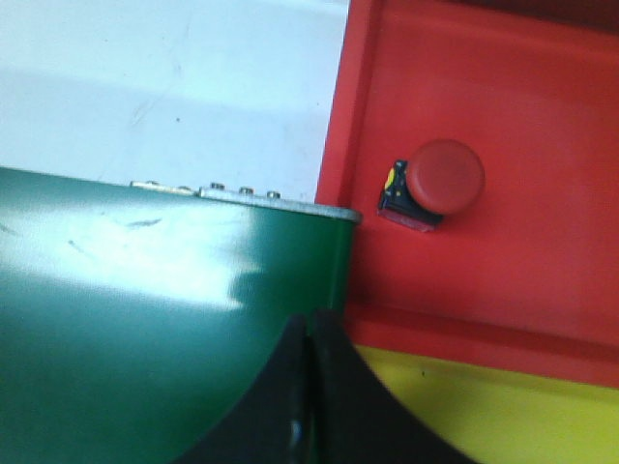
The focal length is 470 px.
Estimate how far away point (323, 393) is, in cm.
8.3
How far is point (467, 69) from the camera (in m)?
0.317
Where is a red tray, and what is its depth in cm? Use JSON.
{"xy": [510, 289], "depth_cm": 29.6}
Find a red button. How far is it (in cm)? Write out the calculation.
Pixel: (446, 179)
Edge pixels: (406, 177), (484, 177)
Span in pixels = 484 - 406 = 78 px
Actual span: about 3.7 cm
Depth = focal length * actual span / span in pixels = 470 * 3.7 / 78 = 22.3 cm
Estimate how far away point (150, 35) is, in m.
0.312
